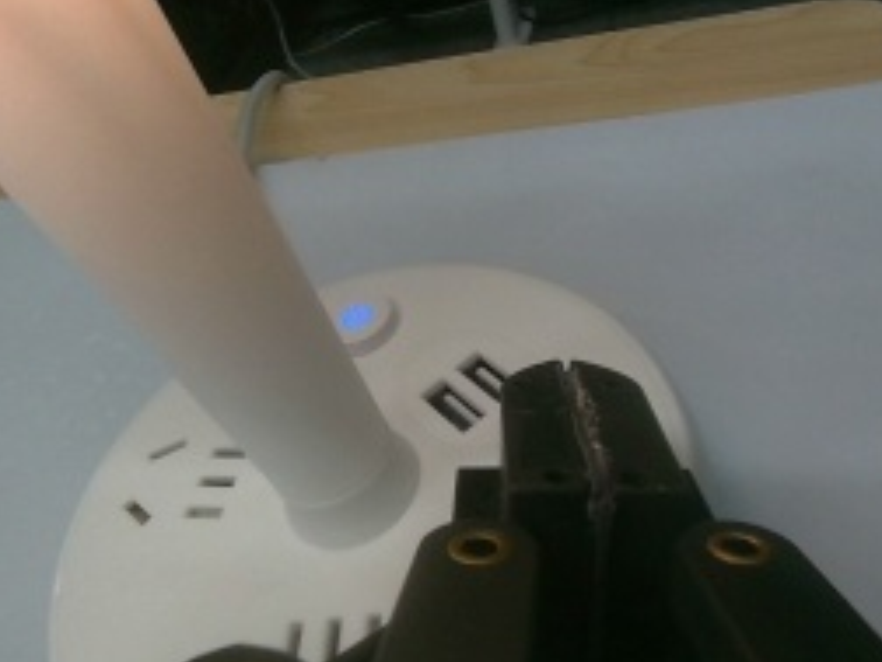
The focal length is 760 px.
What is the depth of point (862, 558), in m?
0.14
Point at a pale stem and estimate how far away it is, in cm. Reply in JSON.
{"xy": [152, 194], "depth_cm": 7.6}
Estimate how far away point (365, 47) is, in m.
1.72
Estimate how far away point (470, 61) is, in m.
0.32
